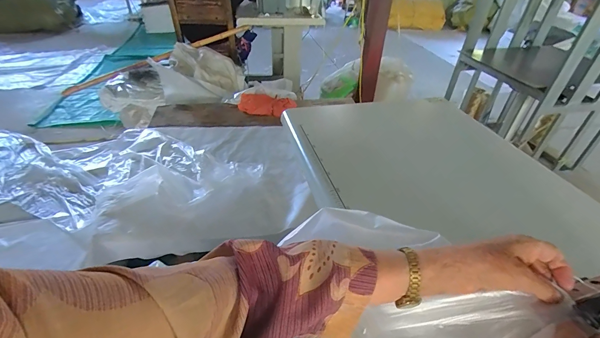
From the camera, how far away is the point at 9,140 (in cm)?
202.9

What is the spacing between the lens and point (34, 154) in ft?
6.13

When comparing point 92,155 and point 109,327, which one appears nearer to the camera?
point 109,327

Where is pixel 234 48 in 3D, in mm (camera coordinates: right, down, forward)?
(-463, -853, 2099)

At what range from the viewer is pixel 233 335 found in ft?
0.86

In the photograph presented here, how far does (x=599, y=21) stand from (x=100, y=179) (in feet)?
8.04

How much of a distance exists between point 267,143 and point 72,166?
1315 millimetres

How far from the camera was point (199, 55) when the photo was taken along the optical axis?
176.8cm

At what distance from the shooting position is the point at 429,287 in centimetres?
30.3

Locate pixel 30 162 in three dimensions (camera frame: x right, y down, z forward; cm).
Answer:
(-165.3, -4.0, 181.9)

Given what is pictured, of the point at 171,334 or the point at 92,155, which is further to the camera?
the point at 92,155

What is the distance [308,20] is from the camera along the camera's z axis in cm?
178.4

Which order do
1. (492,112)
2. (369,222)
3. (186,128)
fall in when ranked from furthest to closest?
(492,112), (186,128), (369,222)

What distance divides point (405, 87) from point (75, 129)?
2.35m

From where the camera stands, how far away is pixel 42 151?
1.88 meters

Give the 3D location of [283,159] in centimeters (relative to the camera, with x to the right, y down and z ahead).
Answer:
(-6.0, -3.5, 108.2)

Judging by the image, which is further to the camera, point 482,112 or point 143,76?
point 482,112

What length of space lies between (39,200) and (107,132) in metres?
0.63

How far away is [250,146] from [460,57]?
156.8 centimetres

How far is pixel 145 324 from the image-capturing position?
210 mm

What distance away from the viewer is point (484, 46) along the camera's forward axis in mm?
1912

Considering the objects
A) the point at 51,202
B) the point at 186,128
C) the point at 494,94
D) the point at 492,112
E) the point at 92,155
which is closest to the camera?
the point at 186,128

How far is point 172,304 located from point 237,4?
219.2 centimetres
